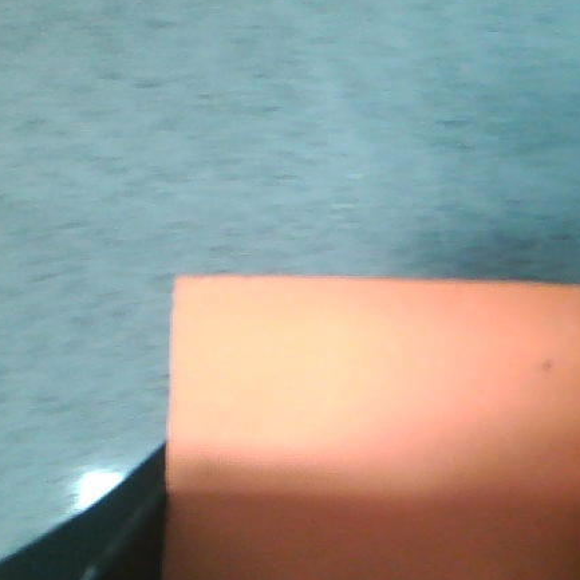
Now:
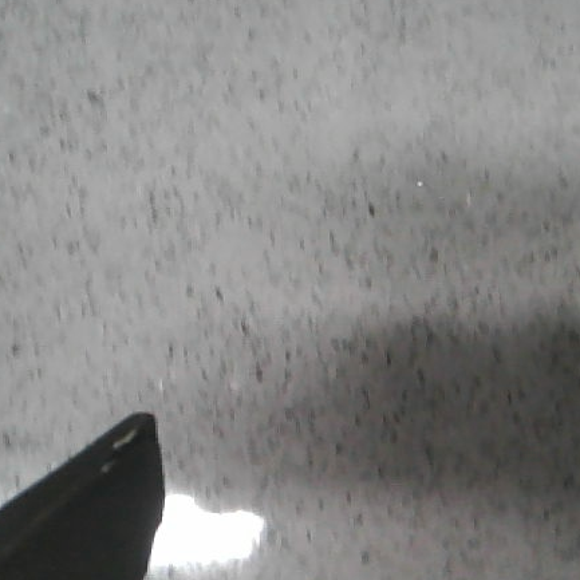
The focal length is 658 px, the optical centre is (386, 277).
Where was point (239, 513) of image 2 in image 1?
out of view
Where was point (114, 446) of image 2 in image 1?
on the gripper
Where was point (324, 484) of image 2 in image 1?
out of view
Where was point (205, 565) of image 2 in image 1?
out of view
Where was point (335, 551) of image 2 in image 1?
out of view
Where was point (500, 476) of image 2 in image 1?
out of view
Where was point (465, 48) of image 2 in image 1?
out of view
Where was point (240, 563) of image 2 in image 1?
out of view
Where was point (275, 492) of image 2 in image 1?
out of view
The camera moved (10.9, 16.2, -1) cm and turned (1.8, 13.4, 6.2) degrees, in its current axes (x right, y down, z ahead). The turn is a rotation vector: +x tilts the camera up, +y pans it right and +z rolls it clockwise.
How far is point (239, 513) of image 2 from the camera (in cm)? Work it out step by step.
In image 1: out of view, so can't triangulate
Depth ≈ 21.0 cm
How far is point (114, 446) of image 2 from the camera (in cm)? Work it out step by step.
In image 1: it moves with the camera, so can't triangulate
Depth ≈ 9.8 cm
